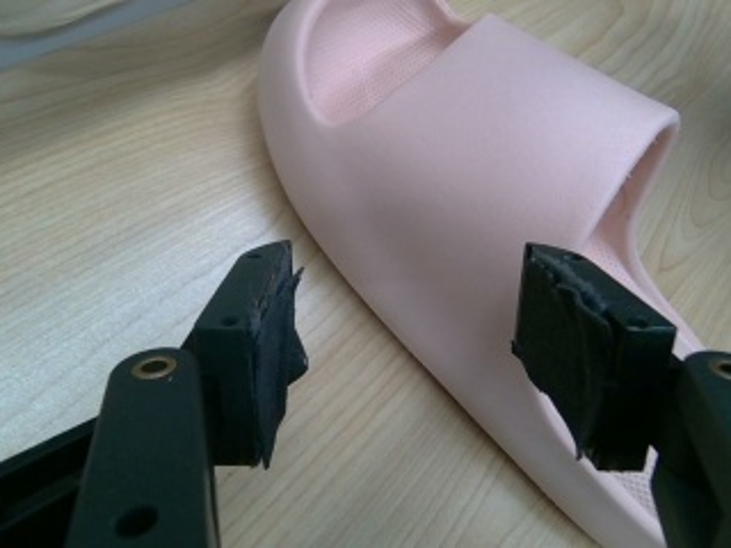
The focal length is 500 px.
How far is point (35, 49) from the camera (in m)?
0.168
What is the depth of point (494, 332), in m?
0.150
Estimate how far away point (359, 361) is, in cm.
17.2
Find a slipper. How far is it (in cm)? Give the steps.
Pixel: (460, 149)
Endpoints: (404, 341), (654, 104)
Span in pixels = √((654 - 404)² + (341 - 104)²) = 344 px
Real span ≈ 10.5 cm
Depth = focal length · real span / span in pixels = 500 · 10.5 / 344 = 15.3 cm
